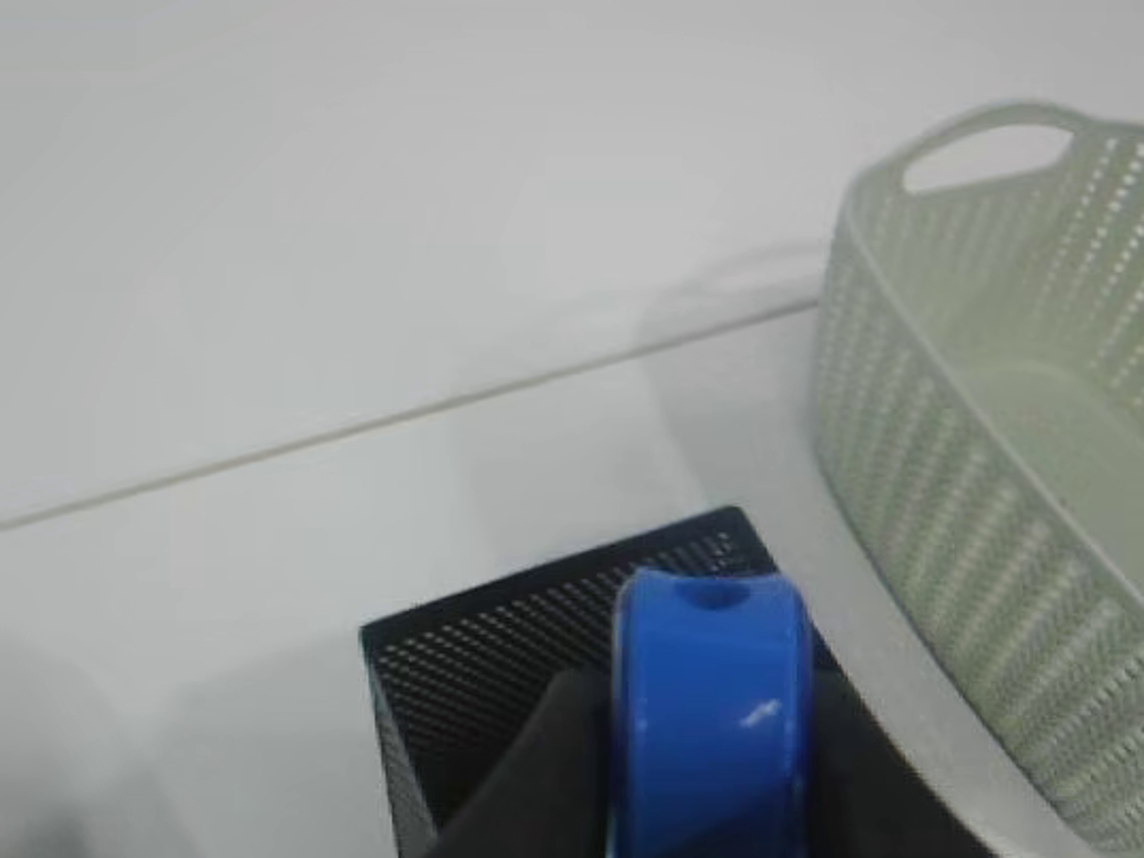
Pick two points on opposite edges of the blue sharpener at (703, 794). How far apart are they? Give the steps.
Real size: about 1.8 cm
Edge pixels: (611, 791), (807, 799)
Apparent size = sqrt((807 - 611)^2 + (799 - 791)^2) = 196 px
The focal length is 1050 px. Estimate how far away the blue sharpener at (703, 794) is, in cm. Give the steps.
Depth = focal length * real size / apparent size = 1050 * 1.8 / 196 = 9.6 cm
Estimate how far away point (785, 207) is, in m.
0.437
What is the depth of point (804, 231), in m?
0.430
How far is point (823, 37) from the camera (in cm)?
52.9
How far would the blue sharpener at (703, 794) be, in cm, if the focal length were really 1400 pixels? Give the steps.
Depth = focal length * real size / apparent size = 1400 * 1.8 / 196 = 12.9 cm
